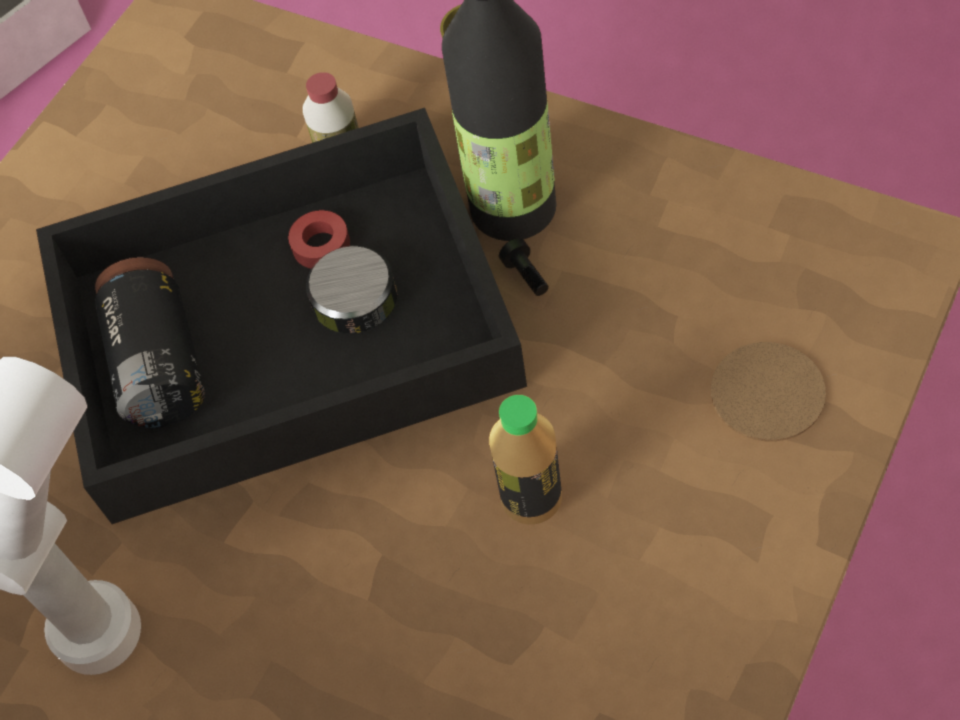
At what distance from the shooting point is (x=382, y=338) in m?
1.341

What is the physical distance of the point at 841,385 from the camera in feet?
4.159

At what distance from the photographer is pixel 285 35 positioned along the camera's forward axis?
157.2cm

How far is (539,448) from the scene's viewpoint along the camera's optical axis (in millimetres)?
1130

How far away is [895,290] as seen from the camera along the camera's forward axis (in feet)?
4.313

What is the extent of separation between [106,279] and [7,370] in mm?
532

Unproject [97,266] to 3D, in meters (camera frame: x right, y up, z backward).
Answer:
(-0.387, 0.095, -1.414)

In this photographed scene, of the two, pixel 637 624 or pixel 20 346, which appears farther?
pixel 20 346

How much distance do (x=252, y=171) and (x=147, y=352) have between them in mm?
224

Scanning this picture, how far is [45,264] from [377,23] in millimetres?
1562

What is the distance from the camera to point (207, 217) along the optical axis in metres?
1.406

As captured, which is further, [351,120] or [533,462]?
[351,120]

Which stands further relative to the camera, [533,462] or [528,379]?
[528,379]

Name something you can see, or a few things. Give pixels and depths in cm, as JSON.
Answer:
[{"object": "jar", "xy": [147, 343], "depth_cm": 126.8}, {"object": "can", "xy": [351, 289], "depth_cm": 133.2}]

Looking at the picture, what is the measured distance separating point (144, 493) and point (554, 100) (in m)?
0.596

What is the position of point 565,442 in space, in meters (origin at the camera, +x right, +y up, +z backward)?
(0.078, -0.075, -1.266)

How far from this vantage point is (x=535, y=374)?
1307 millimetres

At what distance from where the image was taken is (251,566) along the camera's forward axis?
1233 millimetres
